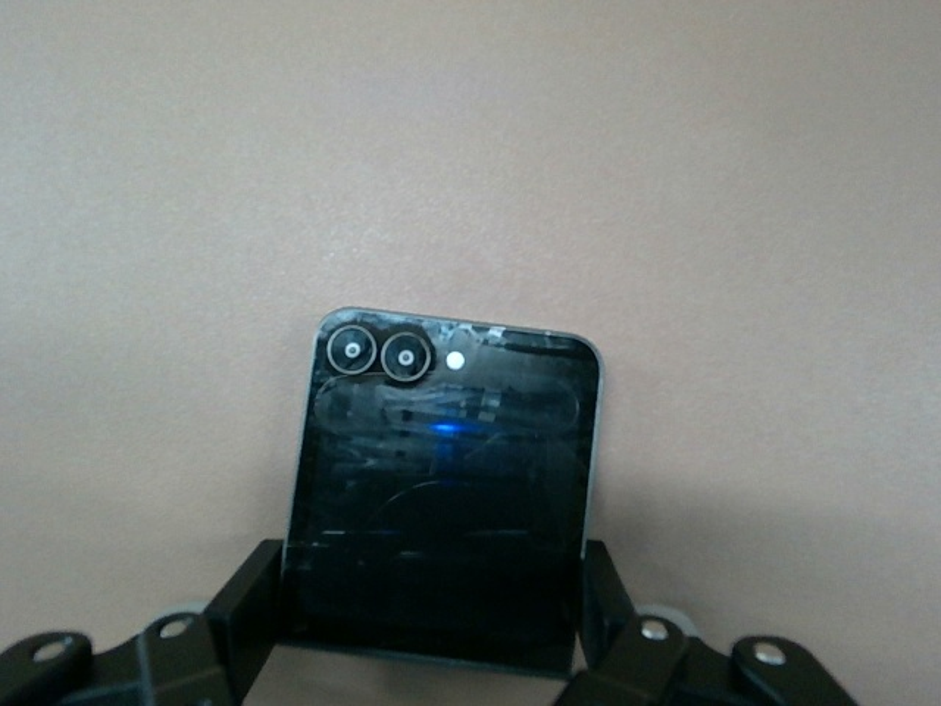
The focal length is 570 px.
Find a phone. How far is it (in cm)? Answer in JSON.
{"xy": [435, 543], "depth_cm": 13.7}
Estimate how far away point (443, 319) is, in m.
0.142
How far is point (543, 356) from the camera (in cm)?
14.2
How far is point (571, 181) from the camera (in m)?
0.158
